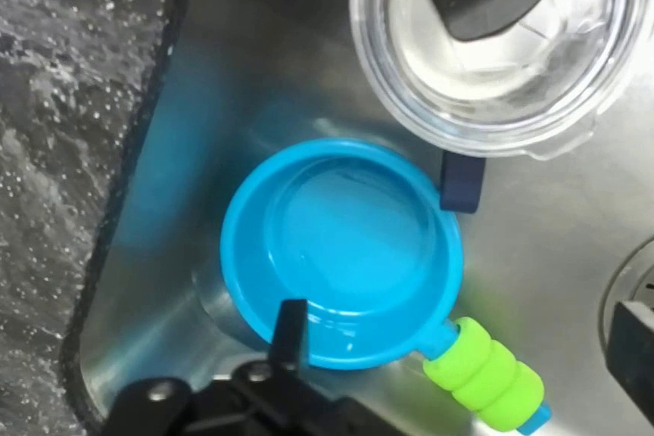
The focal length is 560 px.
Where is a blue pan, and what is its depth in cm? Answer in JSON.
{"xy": [340, 250], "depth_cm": 31.3}
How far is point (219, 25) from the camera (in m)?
0.191
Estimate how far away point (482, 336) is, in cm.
27.3
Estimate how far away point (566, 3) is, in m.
0.171
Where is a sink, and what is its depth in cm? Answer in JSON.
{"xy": [540, 228], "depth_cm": 29.9}
